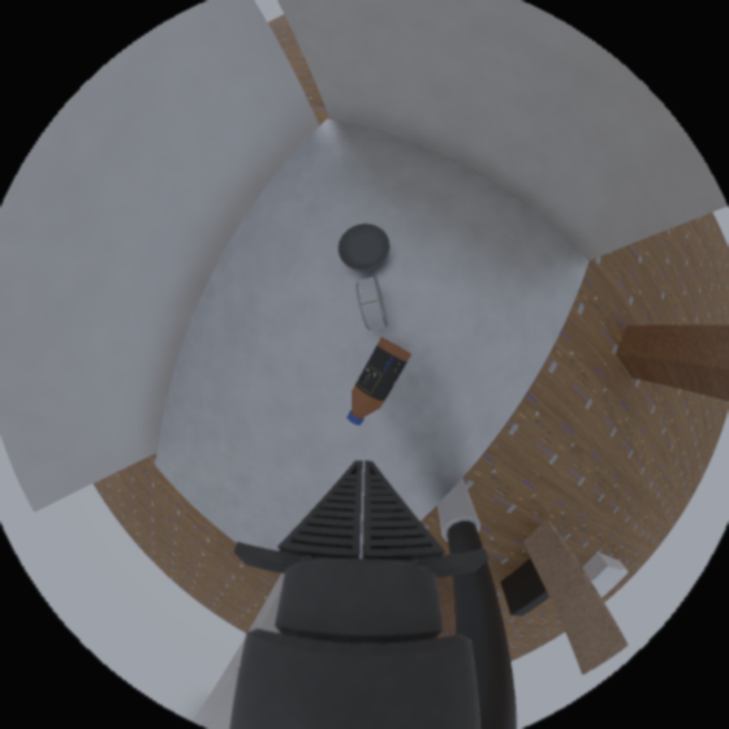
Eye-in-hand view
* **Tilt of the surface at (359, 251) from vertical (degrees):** 89
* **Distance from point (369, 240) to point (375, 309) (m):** 0.165
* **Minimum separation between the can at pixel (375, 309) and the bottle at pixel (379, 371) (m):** 0.014
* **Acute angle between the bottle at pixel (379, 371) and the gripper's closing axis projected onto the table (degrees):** 63
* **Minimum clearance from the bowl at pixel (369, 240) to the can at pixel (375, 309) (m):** 0.025
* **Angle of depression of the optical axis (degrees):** 80
